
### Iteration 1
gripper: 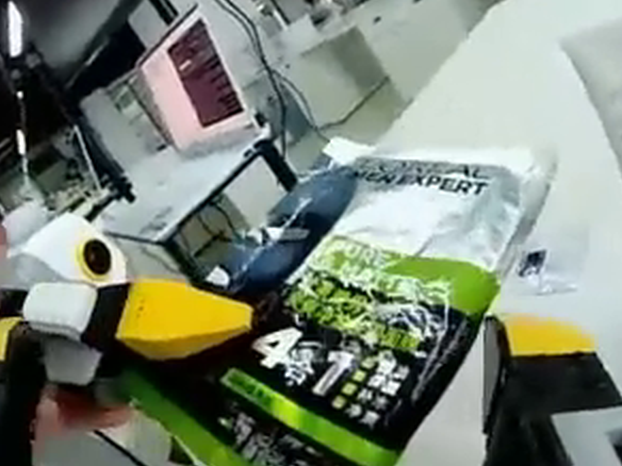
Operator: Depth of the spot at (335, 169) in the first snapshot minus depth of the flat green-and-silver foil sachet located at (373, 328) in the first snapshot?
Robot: Roughly 2 inches farther from the camera.
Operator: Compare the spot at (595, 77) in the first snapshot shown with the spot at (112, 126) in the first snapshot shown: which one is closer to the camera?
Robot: The nearer one is the spot at (595, 77) in the first snapshot shown.

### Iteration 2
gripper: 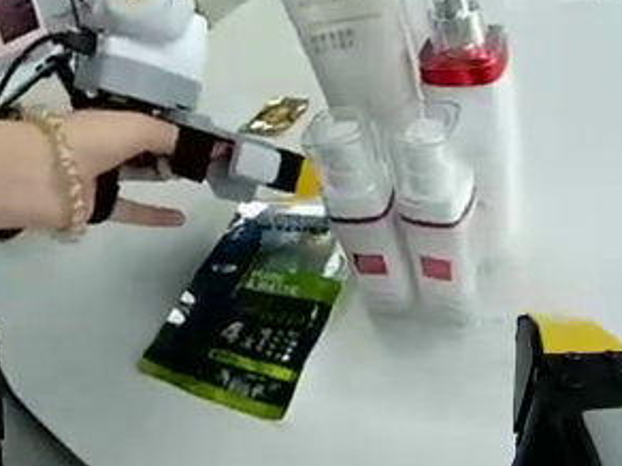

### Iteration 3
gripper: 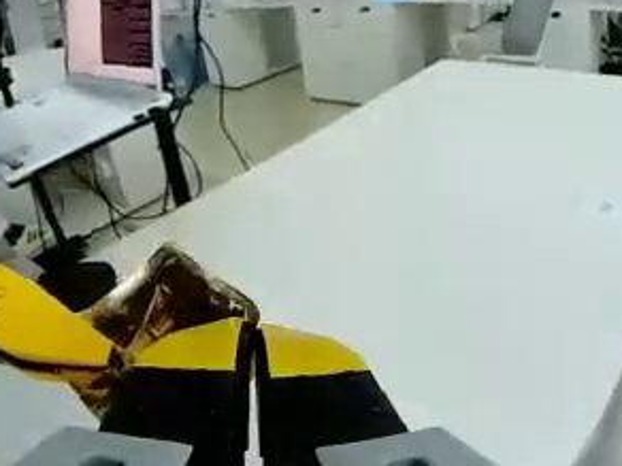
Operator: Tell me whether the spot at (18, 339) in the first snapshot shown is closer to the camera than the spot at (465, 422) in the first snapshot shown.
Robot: Yes
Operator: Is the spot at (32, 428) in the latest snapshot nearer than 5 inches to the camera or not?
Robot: No
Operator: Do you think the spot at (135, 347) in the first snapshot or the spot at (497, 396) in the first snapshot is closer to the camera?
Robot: The nearer one is the spot at (497, 396) in the first snapshot.
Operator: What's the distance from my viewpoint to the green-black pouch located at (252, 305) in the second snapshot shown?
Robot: Looks like 11 inches.
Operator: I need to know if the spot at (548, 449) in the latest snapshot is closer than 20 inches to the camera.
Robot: Yes
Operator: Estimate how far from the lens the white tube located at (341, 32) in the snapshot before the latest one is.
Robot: That's 7 inches.
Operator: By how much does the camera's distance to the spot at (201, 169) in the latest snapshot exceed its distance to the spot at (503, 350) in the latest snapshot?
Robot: The spot at (201, 169) in the latest snapshot sits 82 inches further back.
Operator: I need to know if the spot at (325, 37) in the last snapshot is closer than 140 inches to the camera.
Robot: Yes
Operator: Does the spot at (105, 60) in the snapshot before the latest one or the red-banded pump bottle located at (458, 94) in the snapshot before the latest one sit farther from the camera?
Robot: The spot at (105, 60) in the snapshot before the latest one is the more distant one.
